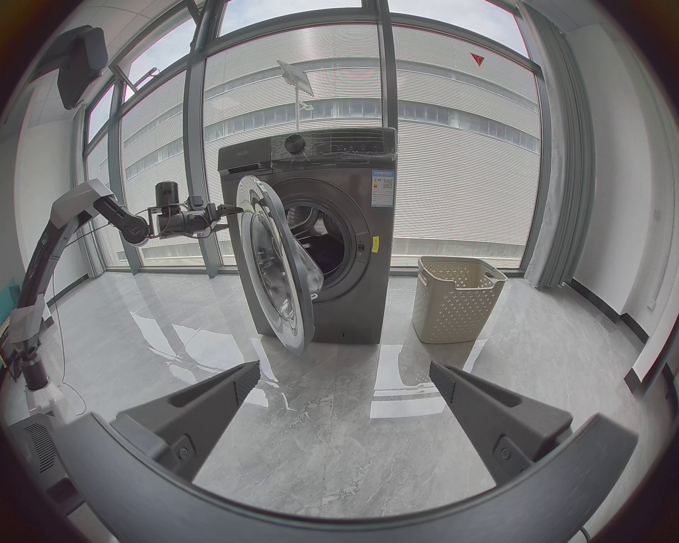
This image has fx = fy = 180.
- At what distance from the camera does pixel [272, 366] appear in millimeters? A rough figure will do. Reply in plain English.
- Pixel [272, 366] sits about 693 millimetres away.
- pixel [438, 400] vs pixel [403, 293], which is further away
Reply in plain English.
- It would be pixel [403, 293].
- Is pixel [331, 197] farther from the camera than pixel [361, 147]? Answer yes or no.
- yes
- Please estimate how far pixel [331, 197] lies from pixel [459, 351]. (Unit: millimeters) A rough figure will do. Reply in plain English.
- About 846 millimetres apart.
- Distance of pixel [459, 351] from the lens in millimeters? A rough figure will do. Reply in plain English.
- Approximately 717 millimetres.
- From pixel [438, 400], how far is pixel [361, 147] in millimeters? A rough figure will do. Reply in plain English.
- About 868 millimetres, straight-line.
- How far apart are pixel [403, 293] and pixel [272, 366] in real space, point to point in millimeters? A rough figure will do. Reply in plain English.
- 902 millimetres or so.
- What's the camera depth reading for pixel [418, 219] in millimeters? A rough figure will do. Reply in plain English.
- 1273 millimetres.
